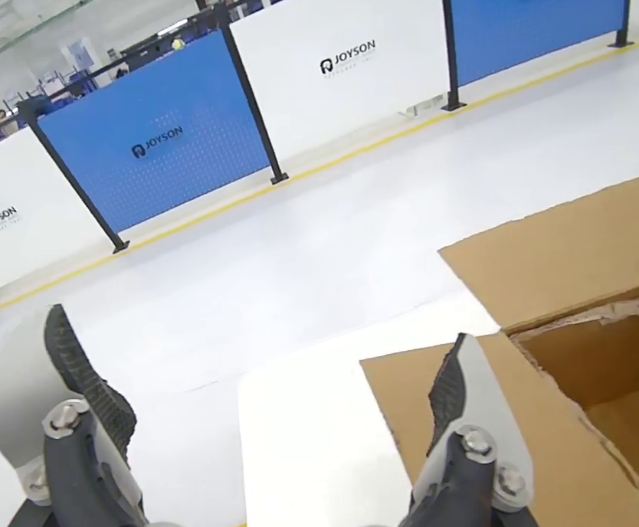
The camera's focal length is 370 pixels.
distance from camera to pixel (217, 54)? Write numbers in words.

two hundred forty-six centimetres

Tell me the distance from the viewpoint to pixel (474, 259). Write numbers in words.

thirty-eight centimetres

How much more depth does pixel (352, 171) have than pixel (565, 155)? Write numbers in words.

fifty-eight centimetres

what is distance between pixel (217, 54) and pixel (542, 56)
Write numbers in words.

two hundred forty-one centimetres

